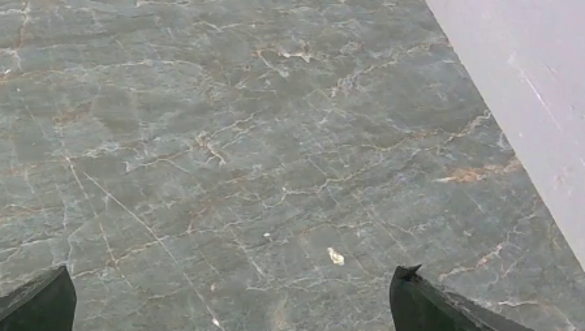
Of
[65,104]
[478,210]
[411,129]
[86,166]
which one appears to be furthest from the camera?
[411,129]

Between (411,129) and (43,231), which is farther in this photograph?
(411,129)

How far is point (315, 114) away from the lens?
1.104ft

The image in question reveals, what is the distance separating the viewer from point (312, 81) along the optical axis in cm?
35.5

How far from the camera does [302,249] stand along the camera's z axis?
0.881ft

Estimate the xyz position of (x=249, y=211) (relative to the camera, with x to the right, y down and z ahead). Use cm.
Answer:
(-2.1, 2.3, 27.3)

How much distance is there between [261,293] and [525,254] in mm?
157

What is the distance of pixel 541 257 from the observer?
319 mm

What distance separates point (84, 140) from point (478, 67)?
31.6 centimetres

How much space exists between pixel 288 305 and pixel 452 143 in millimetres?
168

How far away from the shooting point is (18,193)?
238 millimetres

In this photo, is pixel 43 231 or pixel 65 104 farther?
pixel 65 104

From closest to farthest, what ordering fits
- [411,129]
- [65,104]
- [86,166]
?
[86,166] → [65,104] → [411,129]

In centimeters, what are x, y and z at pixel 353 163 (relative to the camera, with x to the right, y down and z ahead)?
(3.3, 0.0, 31.9)

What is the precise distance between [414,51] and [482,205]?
0.135 metres

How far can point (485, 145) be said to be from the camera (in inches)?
14.54

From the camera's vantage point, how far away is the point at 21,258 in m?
0.219

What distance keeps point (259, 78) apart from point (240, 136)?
52 mm

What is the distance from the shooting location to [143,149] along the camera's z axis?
0.277 m

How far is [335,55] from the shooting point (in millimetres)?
382

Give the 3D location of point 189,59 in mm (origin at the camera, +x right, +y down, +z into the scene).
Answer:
(-61, -62, 334)

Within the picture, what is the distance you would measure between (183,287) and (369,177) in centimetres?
12.8

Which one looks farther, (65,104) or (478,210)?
(478,210)
